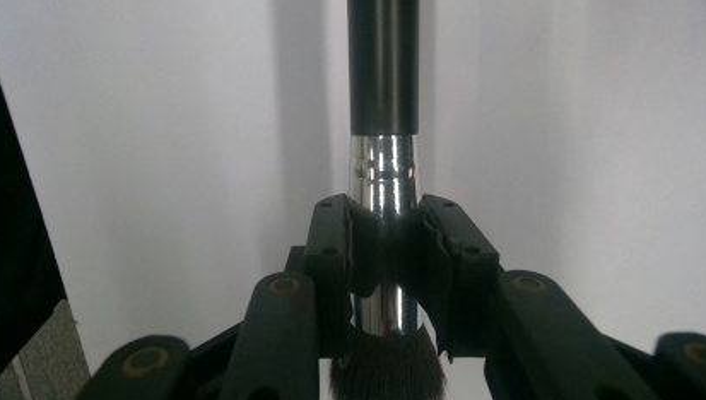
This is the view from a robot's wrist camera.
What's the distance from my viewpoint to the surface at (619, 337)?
176 mm, roughly.
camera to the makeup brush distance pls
That's 83 mm.
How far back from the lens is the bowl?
I don't see a bowl.
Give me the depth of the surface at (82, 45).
It's 127 mm away.
